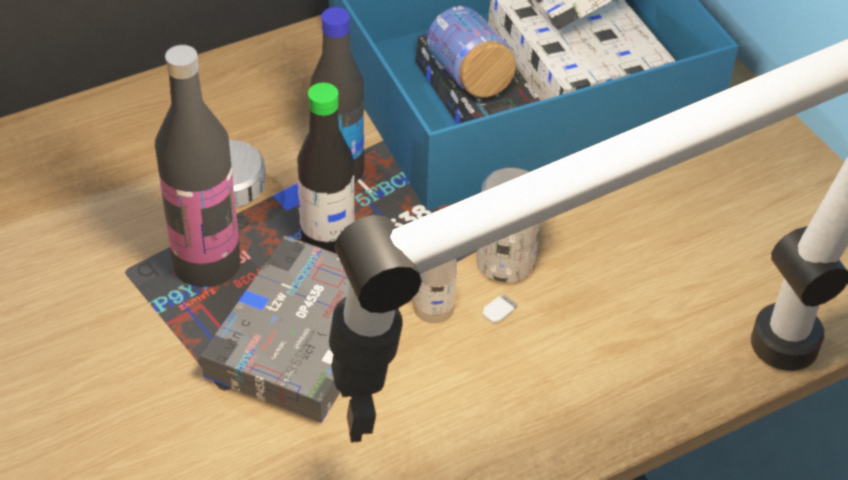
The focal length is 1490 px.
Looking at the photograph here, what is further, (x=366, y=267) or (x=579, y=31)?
(x=579, y=31)

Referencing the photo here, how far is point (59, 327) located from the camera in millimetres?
1597

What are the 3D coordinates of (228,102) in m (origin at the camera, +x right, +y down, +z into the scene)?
(-0.242, -0.170, 1.845)

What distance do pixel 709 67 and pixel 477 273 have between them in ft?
1.25

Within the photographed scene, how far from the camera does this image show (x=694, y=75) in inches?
69.31

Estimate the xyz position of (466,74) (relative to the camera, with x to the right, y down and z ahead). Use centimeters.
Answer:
(4.9, -19.2, 172.5)

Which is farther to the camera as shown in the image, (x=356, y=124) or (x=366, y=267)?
(x=356, y=124)

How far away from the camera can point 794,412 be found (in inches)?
82.74

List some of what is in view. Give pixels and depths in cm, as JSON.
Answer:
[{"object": "box", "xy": [283, 332], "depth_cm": 155.2}]

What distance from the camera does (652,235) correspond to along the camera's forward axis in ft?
5.61

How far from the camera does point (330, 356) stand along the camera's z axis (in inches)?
60.32

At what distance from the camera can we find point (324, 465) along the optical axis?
148.7cm

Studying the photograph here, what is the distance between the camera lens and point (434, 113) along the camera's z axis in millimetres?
1836

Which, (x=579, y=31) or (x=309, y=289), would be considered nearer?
(x=309, y=289)

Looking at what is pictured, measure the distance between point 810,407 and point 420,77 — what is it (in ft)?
2.35

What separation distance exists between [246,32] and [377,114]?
0.31m

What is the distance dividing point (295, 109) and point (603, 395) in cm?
55.2

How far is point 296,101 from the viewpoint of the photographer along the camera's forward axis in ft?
6.07
